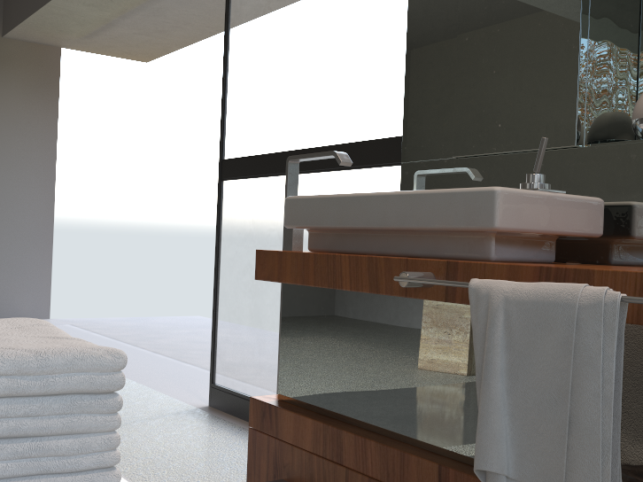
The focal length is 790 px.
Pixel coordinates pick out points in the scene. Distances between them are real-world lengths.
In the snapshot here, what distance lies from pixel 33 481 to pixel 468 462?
1.10 m

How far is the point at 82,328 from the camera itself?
6.05 metres

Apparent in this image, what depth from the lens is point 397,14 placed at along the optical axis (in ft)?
16.1

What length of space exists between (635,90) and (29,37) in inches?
216

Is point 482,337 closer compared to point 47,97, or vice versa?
point 482,337

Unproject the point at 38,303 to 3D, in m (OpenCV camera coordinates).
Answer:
(-2.39, 0.53, 6.55)

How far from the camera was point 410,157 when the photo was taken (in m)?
2.34

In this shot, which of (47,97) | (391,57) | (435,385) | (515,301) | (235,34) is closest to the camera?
(515,301)

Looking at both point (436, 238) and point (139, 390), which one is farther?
point (139, 390)

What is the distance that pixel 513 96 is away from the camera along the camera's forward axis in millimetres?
2012

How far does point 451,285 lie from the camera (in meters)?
1.44

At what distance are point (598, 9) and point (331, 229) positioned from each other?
0.83m

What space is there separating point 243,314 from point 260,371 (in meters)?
2.72

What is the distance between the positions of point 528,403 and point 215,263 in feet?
7.54

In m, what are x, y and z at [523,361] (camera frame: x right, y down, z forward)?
(0.33, 0.19, 1.29)

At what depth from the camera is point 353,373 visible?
1.85 meters

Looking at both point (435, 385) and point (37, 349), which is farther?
point (435, 385)

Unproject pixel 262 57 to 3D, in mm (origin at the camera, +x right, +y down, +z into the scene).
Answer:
(-439, -1367, 5830)

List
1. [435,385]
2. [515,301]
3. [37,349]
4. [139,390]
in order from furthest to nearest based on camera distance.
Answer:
[139,390] → [435,385] → [515,301] → [37,349]

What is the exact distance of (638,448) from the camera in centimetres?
127

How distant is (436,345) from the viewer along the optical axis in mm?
1641

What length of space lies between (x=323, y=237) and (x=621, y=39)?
0.88 metres

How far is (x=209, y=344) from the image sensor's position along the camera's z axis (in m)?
5.47
